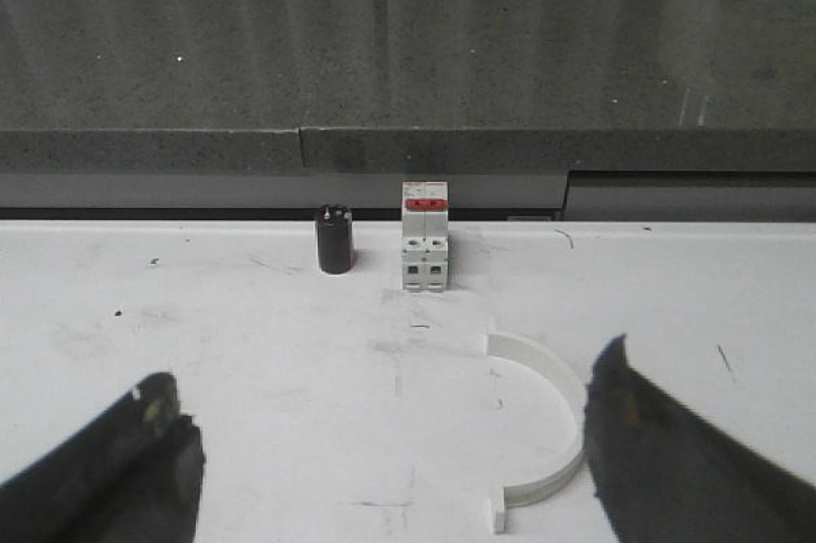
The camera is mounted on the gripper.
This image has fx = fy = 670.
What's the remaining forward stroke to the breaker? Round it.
That'd be 39 centimetres.

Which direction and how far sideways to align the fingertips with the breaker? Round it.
Roughly 3 centimetres right for the breaker.

